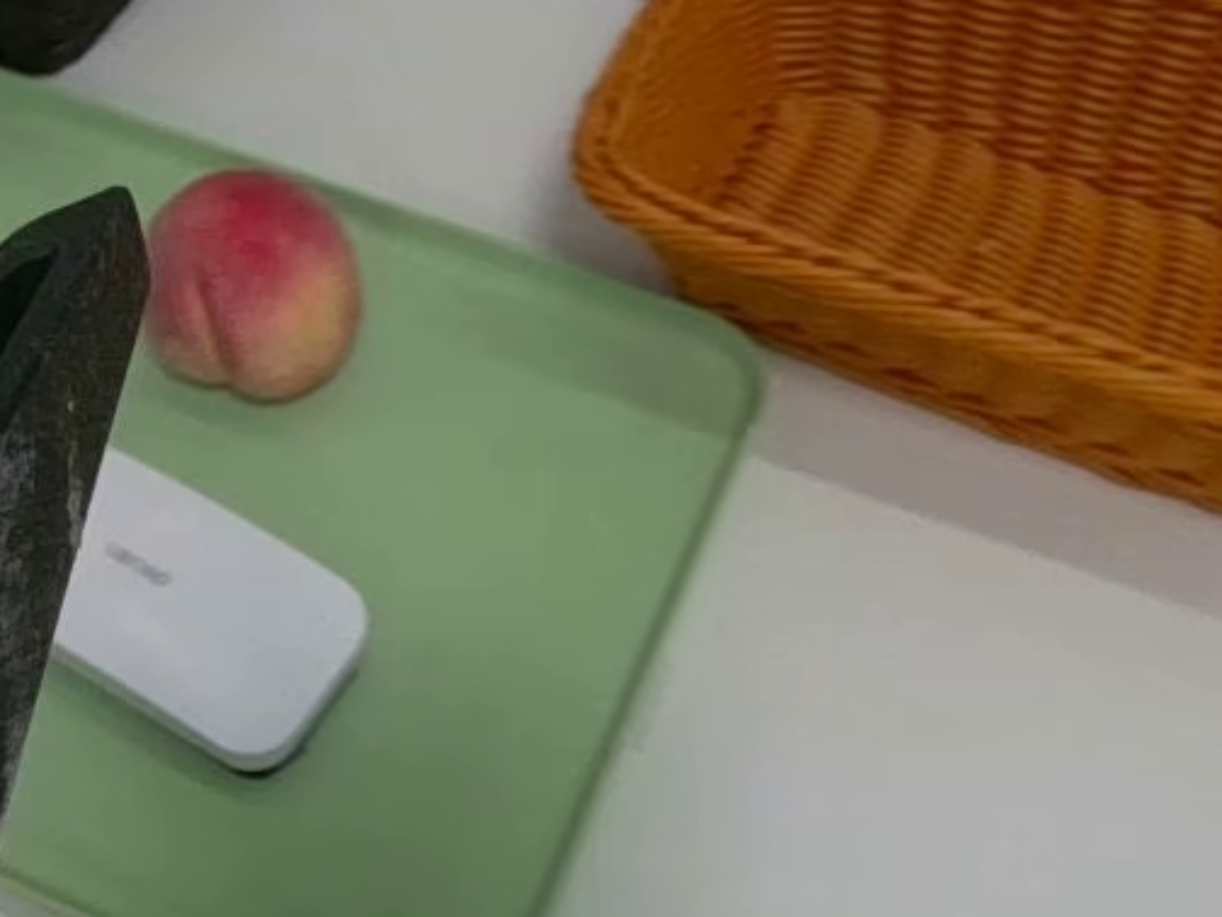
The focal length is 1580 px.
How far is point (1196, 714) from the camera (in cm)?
47.9
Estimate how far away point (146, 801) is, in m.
0.443
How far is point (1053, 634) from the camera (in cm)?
49.3
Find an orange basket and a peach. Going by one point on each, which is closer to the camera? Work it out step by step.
Orange basket: pixel (995, 158), depth ≈ 62.3 cm
Peach: pixel (253, 255), depth ≈ 48.7 cm
Depths: 48.7 < 62.3
Closer: peach
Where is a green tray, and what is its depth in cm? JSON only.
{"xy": [500, 469], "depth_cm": 51.8}
